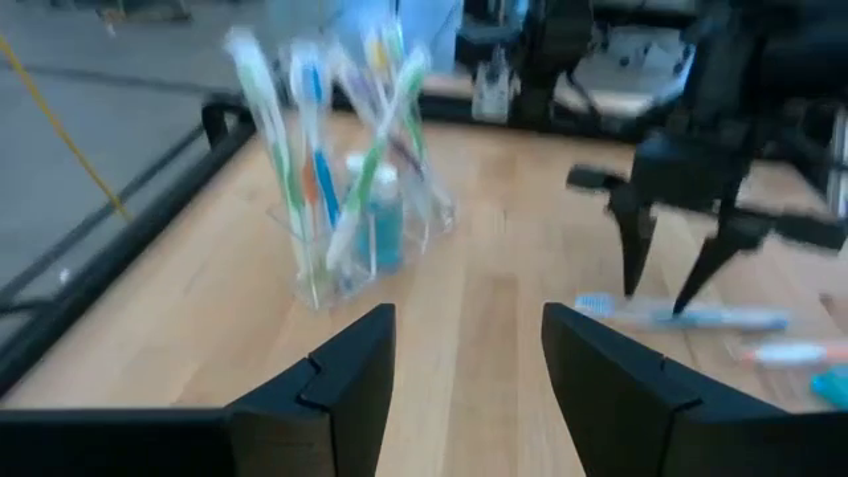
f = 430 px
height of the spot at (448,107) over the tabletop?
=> Measured up from the tabletop, the spot at (448,107) is at 0.015 m.
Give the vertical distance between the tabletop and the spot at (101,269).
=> Relative to the tabletop, the height of the spot at (101,269) is 0.015 m.
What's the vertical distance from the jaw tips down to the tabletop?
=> The tool tip's height over the tabletop is 0.199 m.
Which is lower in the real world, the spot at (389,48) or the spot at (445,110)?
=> Of the spot at (389,48) and the spot at (445,110), the spot at (445,110) is lower.
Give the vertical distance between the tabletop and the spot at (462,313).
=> The spot at (462,313) is 0.000 m above the tabletop.
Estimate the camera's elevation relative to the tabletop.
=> The camera is 0.286 m above the tabletop.
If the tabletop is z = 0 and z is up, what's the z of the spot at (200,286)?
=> The spot at (200,286) is 0.000 m above the tabletop.
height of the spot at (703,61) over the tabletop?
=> Measured up from the tabletop, the spot at (703,61) is at 0.192 m.
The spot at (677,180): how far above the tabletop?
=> Relative to the tabletop, the height of the spot at (677,180) is 0.141 m.
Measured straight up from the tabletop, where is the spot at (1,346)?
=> The spot at (1,346) is 0.017 m above the tabletop.
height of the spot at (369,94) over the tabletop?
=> Relative to the tabletop, the height of the spot at (369,94) is 0.143 m.
